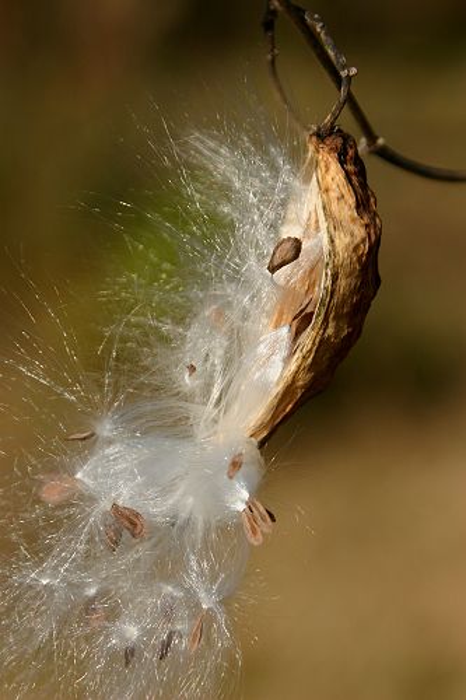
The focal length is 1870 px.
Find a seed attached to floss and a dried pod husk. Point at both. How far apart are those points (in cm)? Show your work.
Seed attached to floss: pixel (58, 489), depth ≈ 42.3 cm
Dried pod husk: pixel (325, 277), depth ≈ 38.8 cm
Offset in the image plane ≈ 7.5 cm
Depth offset = 42.3 − 38.8 = 3.5 cm
Distance = √(offset in the image plane² + depth offset²) = √(7.5² + 3.5²) = 8.3 cm
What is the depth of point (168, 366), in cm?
42.4
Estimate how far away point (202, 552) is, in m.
0.424
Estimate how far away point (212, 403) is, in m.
0.419
